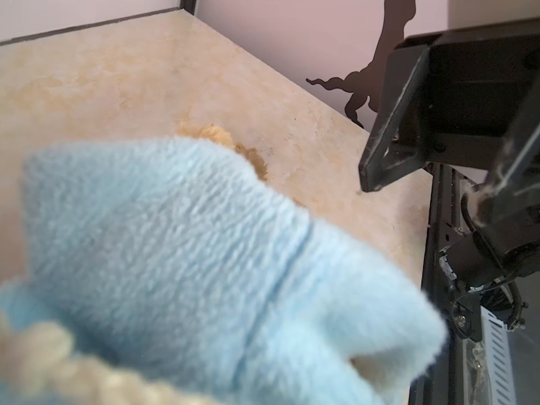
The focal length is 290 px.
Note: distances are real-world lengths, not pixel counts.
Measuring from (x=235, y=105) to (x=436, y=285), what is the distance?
428mm

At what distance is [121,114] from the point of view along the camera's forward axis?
1.357ft

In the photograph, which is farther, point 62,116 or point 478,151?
point 62,116

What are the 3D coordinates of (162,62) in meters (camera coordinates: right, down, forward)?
(-0.208, -0.251, 0.535)

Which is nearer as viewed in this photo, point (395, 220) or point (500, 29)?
point (500, 29)

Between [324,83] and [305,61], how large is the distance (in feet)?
0.220

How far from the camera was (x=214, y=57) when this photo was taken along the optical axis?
619 mm

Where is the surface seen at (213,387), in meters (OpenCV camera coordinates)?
(-0.010, 0.030, 0.051)

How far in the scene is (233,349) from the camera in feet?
0.174

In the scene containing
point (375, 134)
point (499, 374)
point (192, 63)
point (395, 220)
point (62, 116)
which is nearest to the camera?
point (375, 134)

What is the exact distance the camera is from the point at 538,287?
1.811ft

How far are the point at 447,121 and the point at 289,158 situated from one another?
1.111ft

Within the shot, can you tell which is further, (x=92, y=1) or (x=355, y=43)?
(x=355, y=43)

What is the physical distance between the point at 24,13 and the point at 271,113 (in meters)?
0.451

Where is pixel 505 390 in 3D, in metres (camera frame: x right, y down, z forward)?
(0.285, 0.215, 0.388)

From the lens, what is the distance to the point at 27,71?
0.392 meters

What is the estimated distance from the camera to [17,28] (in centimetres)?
44.2

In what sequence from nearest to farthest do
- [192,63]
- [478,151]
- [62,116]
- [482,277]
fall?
1. [478,151]
2. [62,116]
3. [482,277]
4. [192,63]

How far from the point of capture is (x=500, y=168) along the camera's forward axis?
0.109 meters

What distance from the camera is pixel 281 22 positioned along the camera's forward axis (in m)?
0.694

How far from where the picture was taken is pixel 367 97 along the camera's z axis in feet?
2.328

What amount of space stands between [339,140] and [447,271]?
0.947 ft

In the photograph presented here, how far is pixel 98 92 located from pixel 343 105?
0.554m
